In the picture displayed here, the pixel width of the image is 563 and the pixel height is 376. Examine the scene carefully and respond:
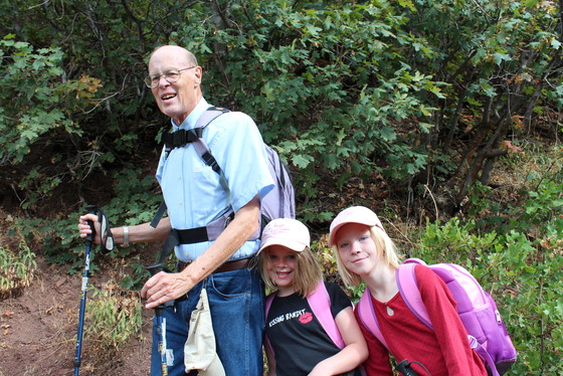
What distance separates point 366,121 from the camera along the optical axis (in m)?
4.27

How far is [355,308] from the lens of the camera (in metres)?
2.50

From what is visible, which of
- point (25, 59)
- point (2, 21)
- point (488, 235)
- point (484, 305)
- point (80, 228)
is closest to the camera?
point (484, 305)

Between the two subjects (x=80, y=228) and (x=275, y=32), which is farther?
(x=275, y=32)

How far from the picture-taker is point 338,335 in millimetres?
2342

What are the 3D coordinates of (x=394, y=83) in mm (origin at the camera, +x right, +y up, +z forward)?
(1009, 928, 4303)

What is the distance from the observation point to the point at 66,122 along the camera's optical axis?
4.71 meters

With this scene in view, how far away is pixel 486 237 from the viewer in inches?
131

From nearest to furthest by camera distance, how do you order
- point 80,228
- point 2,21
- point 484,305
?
point 484,305
point 80,228
point 2,21

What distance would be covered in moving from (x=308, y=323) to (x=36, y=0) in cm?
477

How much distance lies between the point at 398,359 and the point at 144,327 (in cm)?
307

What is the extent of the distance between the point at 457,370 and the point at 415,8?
355 cm

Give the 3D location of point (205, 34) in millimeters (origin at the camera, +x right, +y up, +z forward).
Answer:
(-668, 1351, 4287)

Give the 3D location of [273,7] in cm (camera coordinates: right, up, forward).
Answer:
(-7, 158, 427)

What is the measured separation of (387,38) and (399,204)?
1.93 metres

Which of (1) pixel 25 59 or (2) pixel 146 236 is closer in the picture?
(2) pixel 146 236

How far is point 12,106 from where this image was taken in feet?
15.9

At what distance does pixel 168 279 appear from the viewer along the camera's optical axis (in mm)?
1986

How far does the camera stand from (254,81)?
14.6 ft

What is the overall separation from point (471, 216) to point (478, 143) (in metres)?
0.88

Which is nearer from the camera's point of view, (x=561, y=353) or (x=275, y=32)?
(x=561, y=353)

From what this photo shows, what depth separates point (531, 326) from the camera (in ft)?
9.32

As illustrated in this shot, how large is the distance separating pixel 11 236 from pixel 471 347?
513 centimetres
